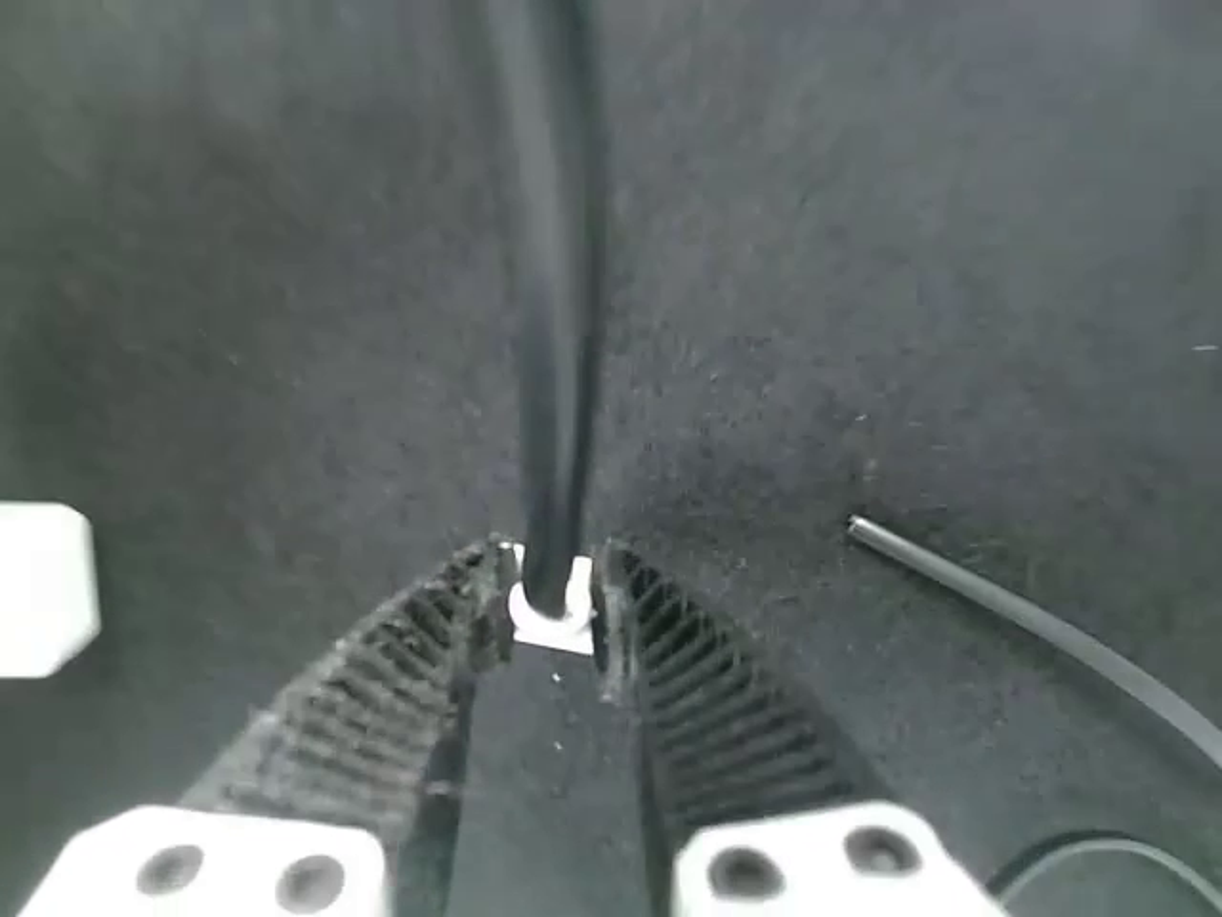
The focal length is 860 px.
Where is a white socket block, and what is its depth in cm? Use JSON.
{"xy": [37, 589], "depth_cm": 16.5}
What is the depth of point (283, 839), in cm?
7.4
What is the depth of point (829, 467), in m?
0.17
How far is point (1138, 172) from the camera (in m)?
0.16
